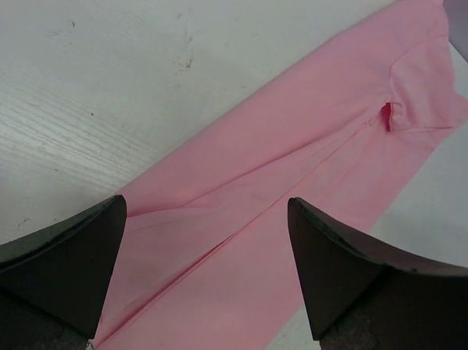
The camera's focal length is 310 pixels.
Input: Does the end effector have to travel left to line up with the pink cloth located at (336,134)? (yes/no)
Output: No
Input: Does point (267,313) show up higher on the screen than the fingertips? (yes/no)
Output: No
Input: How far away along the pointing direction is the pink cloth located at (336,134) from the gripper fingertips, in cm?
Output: 17.8 cm
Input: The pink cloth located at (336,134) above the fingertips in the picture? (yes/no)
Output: Yes
